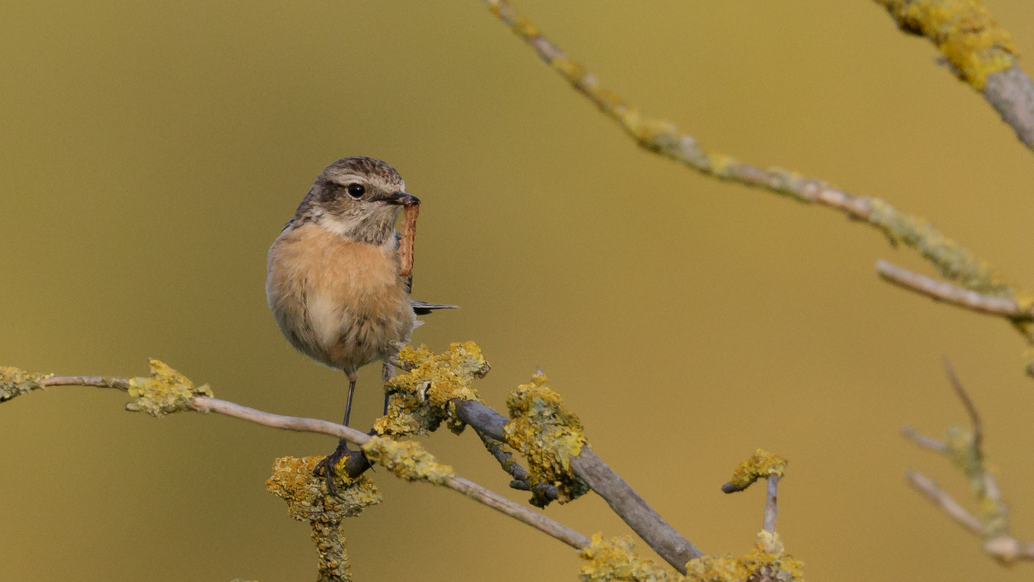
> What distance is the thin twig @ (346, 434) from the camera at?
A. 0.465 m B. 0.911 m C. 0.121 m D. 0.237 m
A.
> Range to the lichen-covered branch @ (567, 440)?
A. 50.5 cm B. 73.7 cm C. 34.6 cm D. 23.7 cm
A.
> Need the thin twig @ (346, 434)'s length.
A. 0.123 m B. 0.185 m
B.
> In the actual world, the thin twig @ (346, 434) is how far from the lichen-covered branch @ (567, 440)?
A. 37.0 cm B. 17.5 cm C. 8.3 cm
C.
